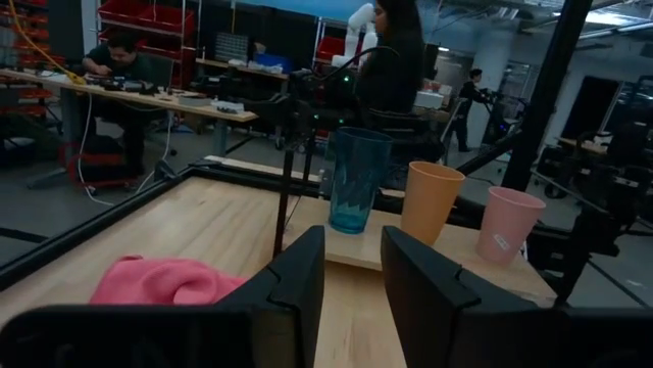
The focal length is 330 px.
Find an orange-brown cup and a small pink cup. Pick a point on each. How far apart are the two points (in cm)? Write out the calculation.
Orange-brown cup: at (436, 180), depth ≈ 48.3 cm
Small pink cup: at (513, 209), depth ≈ 48.3 cm
Gap across the image ≈ 12.2 cm
Depth gap = 48.3 - 48.3 = 0.0 cm
Distance = sqrt(gap across the image^2 + depth gap^2) = sqrt(12.2^2 + 0.0^2) = 12.2 cm
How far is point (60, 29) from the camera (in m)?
2.856
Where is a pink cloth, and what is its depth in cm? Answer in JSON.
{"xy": [141, 281], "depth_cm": 36.2}
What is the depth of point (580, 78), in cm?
437.2
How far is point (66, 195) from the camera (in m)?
2.263
